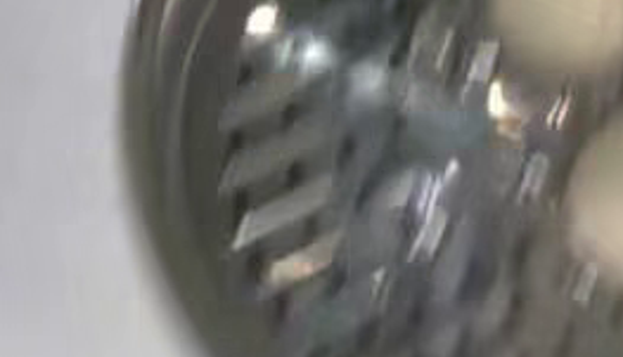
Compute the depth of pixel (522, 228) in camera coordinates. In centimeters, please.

around 33.0 centimeters

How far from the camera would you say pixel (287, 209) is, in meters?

around 0.334 meters

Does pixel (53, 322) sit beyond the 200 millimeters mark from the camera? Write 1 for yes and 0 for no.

1

